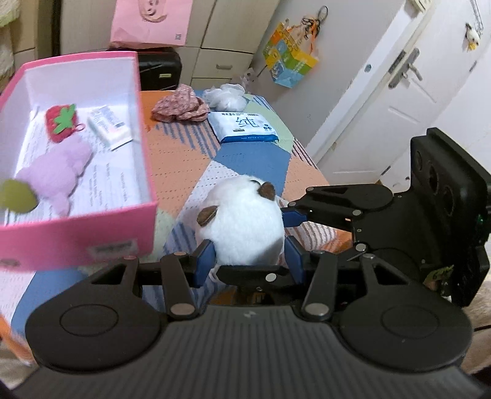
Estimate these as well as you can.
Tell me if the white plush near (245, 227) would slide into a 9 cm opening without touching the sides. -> yep
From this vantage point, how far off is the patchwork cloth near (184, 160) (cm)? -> 34.0
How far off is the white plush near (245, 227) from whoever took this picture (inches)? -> 6.0
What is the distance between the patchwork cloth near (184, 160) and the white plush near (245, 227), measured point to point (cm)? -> 22.3
